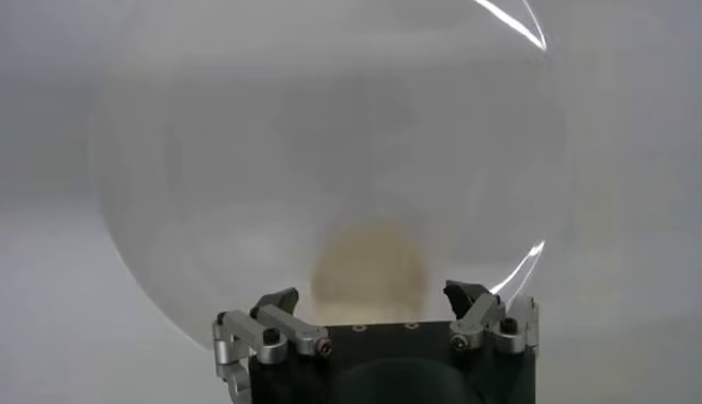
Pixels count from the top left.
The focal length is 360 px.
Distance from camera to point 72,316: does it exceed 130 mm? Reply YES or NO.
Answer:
YES
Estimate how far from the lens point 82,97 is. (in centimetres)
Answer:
22.2
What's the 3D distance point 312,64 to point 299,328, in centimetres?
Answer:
17.2
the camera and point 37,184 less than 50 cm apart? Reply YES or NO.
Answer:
YES
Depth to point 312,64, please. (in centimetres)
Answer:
24.2
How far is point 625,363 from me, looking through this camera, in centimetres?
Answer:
29.1
